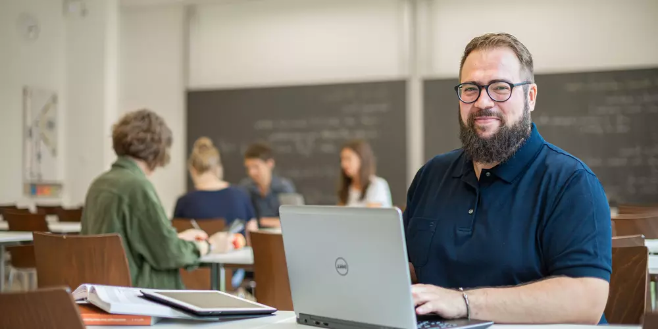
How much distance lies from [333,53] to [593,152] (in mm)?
2771

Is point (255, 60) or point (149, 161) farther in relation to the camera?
point (255, 60)

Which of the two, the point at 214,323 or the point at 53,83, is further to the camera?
the point at 53,83

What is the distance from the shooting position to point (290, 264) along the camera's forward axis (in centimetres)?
139

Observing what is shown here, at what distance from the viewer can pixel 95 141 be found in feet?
24.7

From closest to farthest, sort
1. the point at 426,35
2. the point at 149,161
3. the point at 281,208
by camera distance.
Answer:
the point at 281,208 → the point at 149,161 → the point at 426,35

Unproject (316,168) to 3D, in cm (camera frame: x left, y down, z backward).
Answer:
(13, 5, -696)

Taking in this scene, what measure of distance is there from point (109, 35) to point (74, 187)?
1782mm

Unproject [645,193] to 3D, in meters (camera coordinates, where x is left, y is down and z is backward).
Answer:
(-2.87, 0.26, -6.01)

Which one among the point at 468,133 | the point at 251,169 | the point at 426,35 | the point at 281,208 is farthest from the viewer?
the point at 426,35

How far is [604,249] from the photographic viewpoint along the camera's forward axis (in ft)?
4.95

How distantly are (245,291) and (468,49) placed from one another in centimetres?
421

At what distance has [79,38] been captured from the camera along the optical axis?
7.59m

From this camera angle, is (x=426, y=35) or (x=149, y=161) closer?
(x=149, y=161)

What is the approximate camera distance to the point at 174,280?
2775mm

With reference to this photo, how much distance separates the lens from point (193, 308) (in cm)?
143

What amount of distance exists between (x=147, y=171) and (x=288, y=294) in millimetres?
896

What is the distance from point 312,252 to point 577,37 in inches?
223

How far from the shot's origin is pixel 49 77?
24.3 feet

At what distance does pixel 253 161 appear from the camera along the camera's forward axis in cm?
530

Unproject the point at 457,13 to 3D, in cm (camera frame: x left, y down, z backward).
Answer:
(-129, -151, -663)

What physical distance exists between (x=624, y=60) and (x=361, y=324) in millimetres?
5702

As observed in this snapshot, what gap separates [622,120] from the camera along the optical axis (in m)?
6.06
